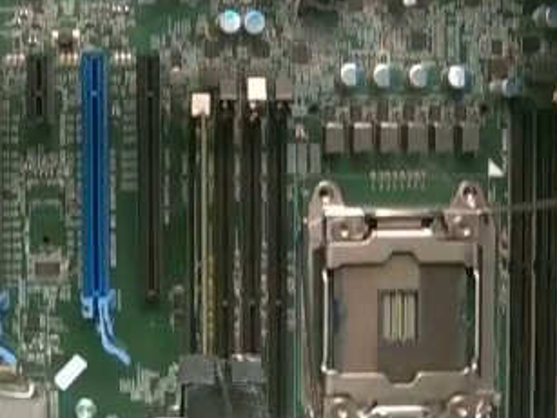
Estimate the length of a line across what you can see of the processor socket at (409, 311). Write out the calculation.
Real span ≈ 7.0 cm
Edge pixels: (316, 311), (494, 311)
Apparent span = 494 − 316 = 178 px
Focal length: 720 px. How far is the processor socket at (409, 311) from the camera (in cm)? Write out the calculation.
Distance = focal length × real span / apparent span = 720 × 7.0 / 178 = 28.3 cm
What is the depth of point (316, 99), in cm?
27.5
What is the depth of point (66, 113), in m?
0.273
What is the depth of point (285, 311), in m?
0.271
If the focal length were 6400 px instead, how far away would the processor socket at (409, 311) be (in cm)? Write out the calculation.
Distance = focal length × real span / apparent span = 6400 × 7.0 / 178 = 251.7 cm
